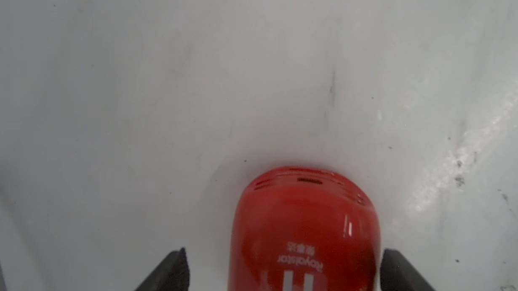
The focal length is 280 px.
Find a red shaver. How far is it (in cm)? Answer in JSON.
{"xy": [305, 237], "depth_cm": 8.9}
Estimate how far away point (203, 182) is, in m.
0.128
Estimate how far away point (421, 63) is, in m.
0.107
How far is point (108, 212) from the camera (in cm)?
13.7
